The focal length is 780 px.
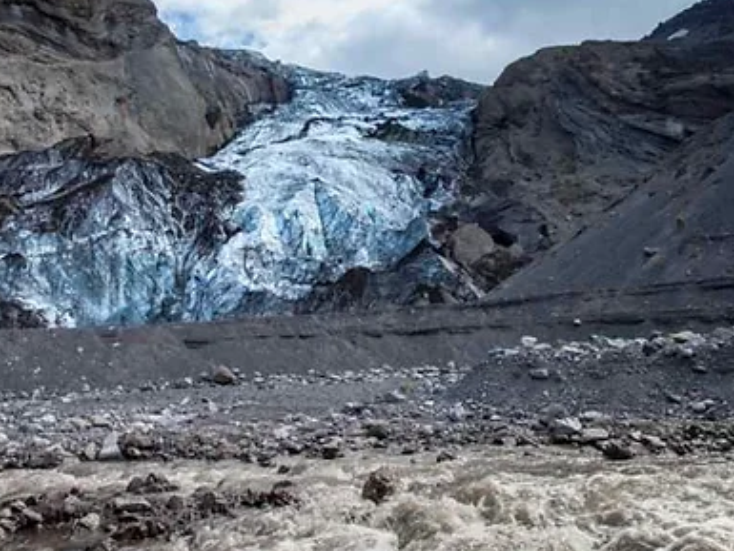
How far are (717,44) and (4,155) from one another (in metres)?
36.1

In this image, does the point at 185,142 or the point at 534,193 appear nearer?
the point at 534,193

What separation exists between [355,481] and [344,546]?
5.53 feet

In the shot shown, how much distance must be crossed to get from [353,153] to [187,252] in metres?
15.8

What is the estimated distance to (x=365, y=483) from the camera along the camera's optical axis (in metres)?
7.58

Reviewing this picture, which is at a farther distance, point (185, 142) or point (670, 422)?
point (185, 142)

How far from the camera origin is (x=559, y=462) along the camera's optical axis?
26.3ft

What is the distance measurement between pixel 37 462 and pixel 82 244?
19416 mm

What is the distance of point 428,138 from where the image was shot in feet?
154

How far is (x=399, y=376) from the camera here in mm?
14606

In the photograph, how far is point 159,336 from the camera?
1614 cm

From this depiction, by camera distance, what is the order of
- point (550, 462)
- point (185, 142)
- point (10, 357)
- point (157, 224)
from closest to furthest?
point (550, 462), point (10, 357), point (157, 224), point (185, 142)

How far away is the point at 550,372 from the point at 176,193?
75.8 ft

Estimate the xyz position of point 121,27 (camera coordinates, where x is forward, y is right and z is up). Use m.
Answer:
(45.75, -15.02, 15.12)

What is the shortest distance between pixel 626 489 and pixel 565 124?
120ft

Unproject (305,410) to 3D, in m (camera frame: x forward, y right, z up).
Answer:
(11.79, -0.93, -1.99)

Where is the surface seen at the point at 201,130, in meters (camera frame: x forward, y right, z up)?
(46.62, -10.16, 8.87)

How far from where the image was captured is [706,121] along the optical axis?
37.9m

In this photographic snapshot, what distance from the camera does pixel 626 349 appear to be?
12234 millimetres

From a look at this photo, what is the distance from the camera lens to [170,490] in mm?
7883

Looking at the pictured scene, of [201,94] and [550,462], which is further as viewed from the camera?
[201,94]

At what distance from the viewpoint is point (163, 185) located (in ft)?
104

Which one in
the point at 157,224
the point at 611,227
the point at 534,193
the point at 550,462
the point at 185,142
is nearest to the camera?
the point at 550,462
